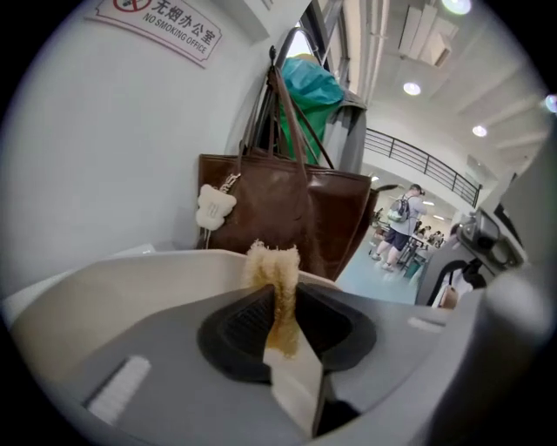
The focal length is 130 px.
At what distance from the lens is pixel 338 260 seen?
8.89 inches

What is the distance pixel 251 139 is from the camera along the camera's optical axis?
28.7 cm

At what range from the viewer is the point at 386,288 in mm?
1594

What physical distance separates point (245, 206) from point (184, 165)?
0.157 meters

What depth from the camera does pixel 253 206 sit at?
0.241 m

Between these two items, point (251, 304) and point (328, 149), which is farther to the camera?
point (328, 149)

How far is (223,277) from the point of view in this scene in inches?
4.82

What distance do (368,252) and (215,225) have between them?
3.056m

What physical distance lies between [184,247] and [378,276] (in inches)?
102.38

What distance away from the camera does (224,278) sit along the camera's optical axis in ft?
0.403

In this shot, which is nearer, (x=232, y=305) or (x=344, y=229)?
(x=232, y=305)

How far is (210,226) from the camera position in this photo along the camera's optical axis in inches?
8.68

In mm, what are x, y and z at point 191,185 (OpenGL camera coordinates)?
(-197, 79, -254)

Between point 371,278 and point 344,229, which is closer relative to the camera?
point 344,229

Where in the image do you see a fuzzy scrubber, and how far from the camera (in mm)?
(271, 259), 111 mm

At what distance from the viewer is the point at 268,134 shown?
29.5 centimetres

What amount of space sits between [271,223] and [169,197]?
8.54 inches

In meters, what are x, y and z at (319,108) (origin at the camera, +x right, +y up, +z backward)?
(0.132, 0.380, -0.349)
